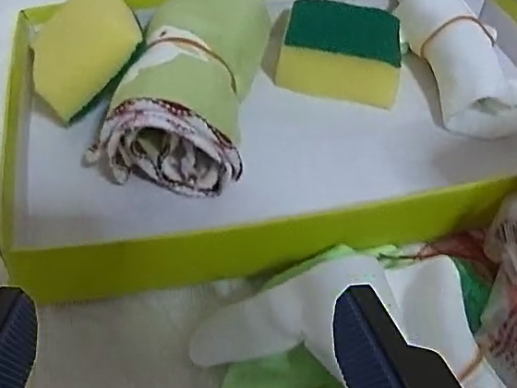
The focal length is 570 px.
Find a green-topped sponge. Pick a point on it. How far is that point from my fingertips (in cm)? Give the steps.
Where the fingertips would meet: at (180, 293), depth: about 13.1 cm
Green-topped sponge: at (337, 61), depth: about 25.2 cm
Forward = object depth - fingertip depth = 25.2 - 13.1 = 12.1 cm
Right of the fingertips: about 7.2 cm
Down from the fingertips: about -7.3 cm
Total distance = sqrt(forward^2 + right^2 + down^2) = sqrt(12.1^2 + 7.2^2 + (-7.3)^2) = 15.9 cm
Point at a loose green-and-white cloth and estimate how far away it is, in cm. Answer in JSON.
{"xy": [277, 352], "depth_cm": 16.8}
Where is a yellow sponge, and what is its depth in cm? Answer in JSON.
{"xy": [83, 52], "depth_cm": 22.9}
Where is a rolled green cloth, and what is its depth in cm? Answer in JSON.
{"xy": [194, 93], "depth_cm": 20.5}
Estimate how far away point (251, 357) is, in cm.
17.1
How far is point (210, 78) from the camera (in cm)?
21.5
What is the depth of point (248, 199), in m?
0.225
